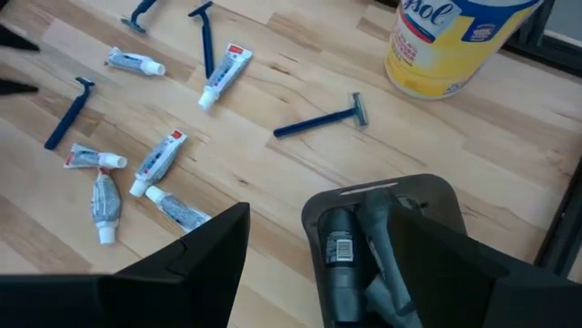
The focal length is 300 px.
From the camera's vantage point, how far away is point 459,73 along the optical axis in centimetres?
29.4

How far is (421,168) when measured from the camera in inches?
13.49

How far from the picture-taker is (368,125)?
0.362m

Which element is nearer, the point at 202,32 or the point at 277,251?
the point at 277,251

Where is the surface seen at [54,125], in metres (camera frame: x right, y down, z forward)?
(-0.350, -0.059, 0.430)

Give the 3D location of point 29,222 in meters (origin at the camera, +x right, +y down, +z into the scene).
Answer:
(-0.359, 0.078, 0.401)

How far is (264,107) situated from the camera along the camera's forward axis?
38.8 cm

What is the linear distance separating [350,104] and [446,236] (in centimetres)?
31.1

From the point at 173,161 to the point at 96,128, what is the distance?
13.5cm

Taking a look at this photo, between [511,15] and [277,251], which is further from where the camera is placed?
[277,251]

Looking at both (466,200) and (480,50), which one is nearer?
(480,50)

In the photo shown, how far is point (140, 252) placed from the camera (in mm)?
369

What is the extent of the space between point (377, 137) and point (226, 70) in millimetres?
214

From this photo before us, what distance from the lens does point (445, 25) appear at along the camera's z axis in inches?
9.33

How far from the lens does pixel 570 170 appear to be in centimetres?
32.0

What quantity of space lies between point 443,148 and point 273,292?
25.8 centimetres

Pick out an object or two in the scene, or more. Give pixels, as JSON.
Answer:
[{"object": "dark tray", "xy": [382, 238]}]

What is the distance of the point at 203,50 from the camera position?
1.370 feet
